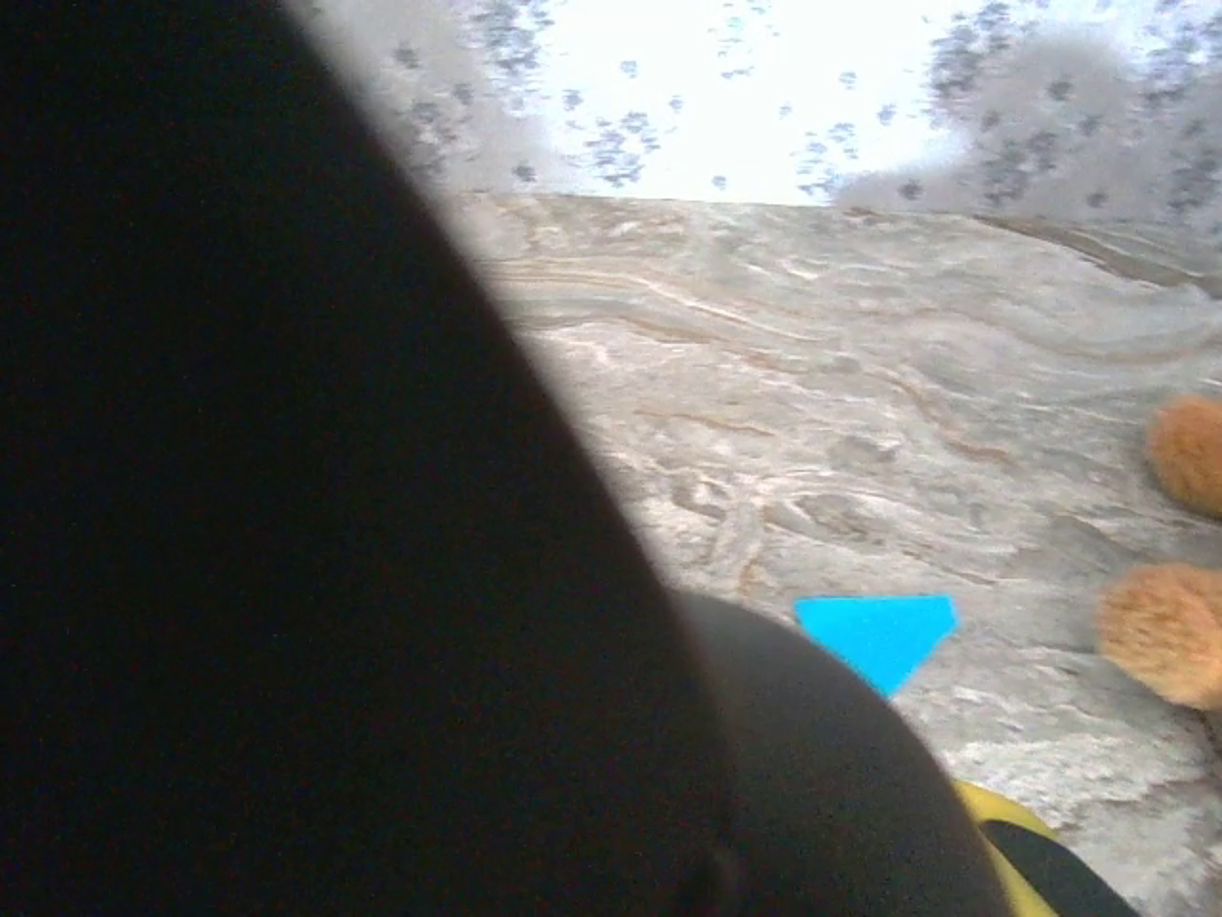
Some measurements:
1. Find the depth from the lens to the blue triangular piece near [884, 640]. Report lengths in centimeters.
Roughly 29.4 centimeters from the viewpoint.
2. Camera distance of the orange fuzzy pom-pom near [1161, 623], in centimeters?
Estimated at 25.1 centimeters.
